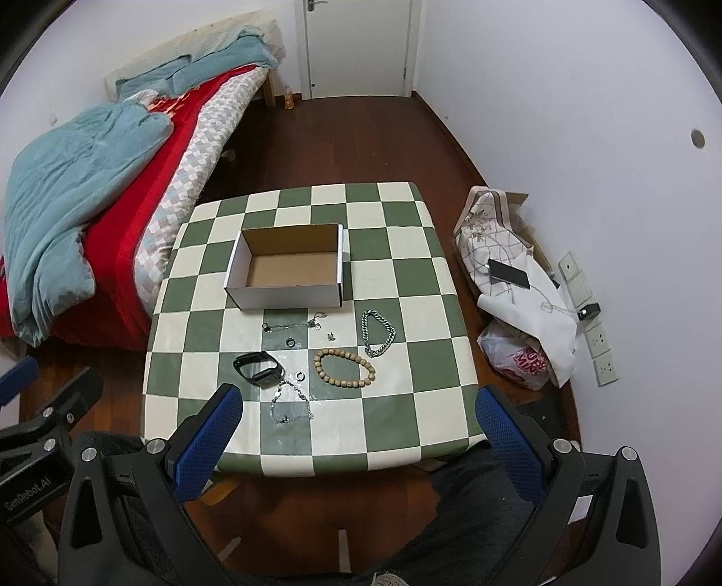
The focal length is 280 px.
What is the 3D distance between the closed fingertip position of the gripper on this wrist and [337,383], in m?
0.277

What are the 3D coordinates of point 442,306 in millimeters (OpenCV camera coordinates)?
(143, 1, 461)

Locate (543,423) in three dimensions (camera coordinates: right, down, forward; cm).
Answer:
(63.1, 40.4, 73.9)

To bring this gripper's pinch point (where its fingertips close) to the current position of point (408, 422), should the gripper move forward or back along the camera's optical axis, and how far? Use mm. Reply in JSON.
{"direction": "forward", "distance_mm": 243}

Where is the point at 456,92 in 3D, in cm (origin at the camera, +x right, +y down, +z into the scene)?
(58.5, -127.9, 122.4)

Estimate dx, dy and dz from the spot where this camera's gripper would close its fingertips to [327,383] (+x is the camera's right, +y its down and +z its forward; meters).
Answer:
(-0.047, 0.077, 0.269)

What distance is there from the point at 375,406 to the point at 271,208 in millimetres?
461

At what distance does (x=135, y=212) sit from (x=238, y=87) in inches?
40.64

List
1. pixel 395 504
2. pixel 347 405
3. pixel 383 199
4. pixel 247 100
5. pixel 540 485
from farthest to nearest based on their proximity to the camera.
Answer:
pixel 247 100
pixel 395 504
pixel 383 199
pixel 347 405
pixel 540 485

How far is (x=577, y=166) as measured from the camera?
0.595m

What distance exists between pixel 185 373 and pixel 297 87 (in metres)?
2.374

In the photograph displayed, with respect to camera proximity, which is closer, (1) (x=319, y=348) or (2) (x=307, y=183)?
(1) (x=319, y=348)

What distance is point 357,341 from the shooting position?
0.429 metres

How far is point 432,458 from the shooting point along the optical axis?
1.161 feet

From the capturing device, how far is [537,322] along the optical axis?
25.63 inches

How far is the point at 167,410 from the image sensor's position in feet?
1.182

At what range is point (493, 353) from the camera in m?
0.806

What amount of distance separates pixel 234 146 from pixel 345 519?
6.744 feet

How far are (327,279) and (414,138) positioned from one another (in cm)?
154.1

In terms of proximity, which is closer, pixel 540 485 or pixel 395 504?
pixel 540 485

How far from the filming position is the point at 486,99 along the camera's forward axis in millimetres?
974

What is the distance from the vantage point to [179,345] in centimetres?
41.6

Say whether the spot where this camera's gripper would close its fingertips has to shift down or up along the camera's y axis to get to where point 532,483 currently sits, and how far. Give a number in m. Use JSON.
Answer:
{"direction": "down", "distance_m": 0.017}

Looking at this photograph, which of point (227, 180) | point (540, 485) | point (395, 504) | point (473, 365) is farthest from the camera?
point (227, 180)

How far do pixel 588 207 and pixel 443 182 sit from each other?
33.09 inches

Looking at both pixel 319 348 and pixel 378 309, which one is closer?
pixel 319 348

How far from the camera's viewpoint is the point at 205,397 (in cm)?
37.8
